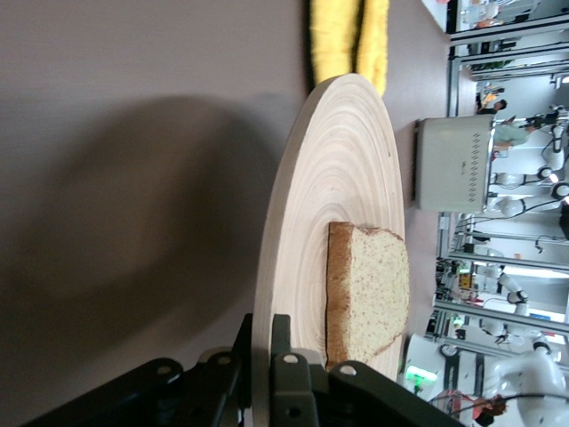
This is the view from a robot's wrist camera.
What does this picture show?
Your black gripper is at the edge of a round, pale board with a slice of bread on it, on a table in a room with other robot arms.

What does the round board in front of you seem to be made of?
It seems to be made of light wood, with visible curved grain.

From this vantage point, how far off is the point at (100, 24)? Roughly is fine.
~6 in

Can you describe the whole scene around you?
You are at a brownish-grey tabletop, with your black gripper at a round wooden board that holds a slice of bread. A yellow cloth-like item and a toaster-like, pale box are also on the table. Behind them is a lab-like room with metal frames, white robot arms and a few people, and the view is turned sideways.

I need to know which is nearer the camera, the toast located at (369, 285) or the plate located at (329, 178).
the plate

